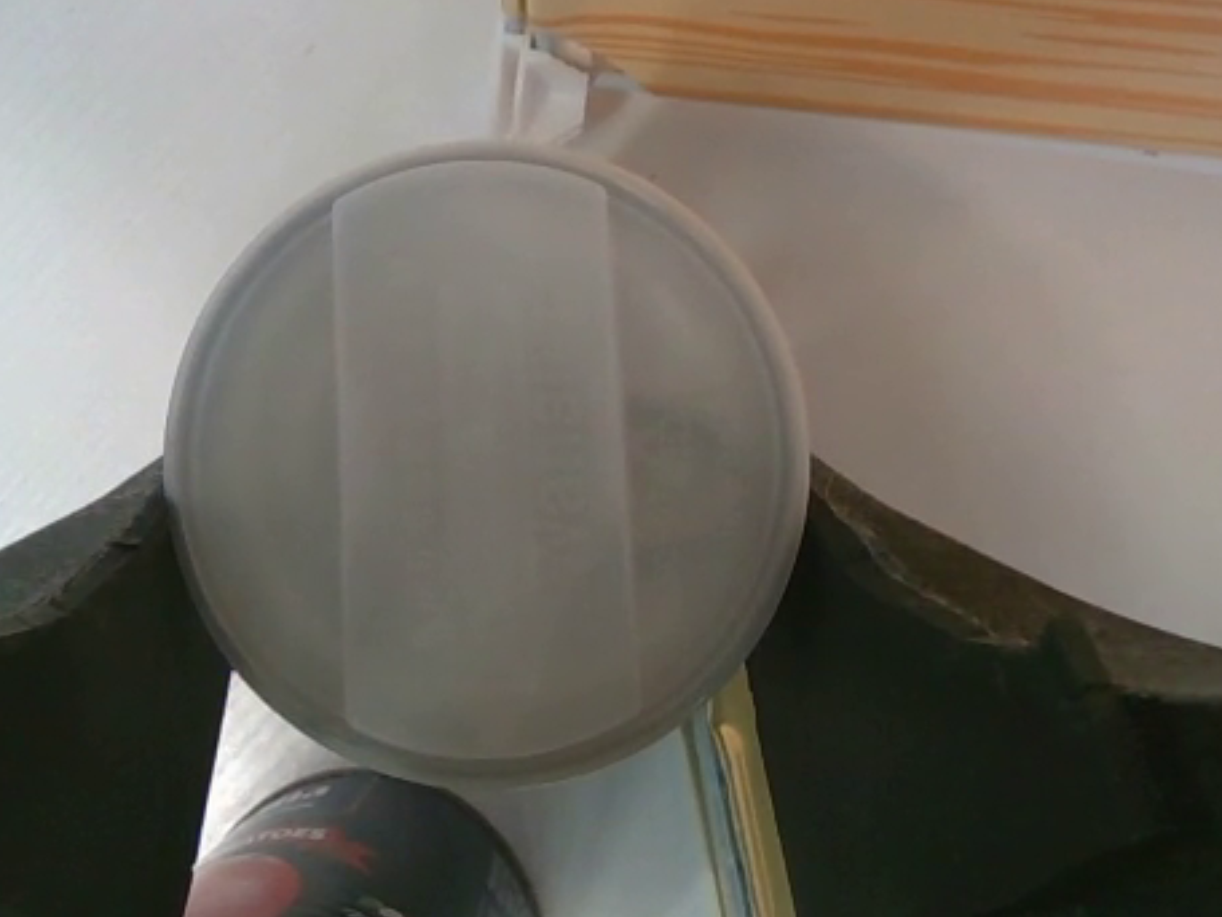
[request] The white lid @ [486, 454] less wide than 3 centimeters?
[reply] nope
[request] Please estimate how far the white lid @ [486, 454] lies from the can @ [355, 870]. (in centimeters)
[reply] ~9 centimeters
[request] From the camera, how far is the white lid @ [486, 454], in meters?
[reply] ~0.11 meters
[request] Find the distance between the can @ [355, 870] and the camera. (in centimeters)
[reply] ~16 centimeters
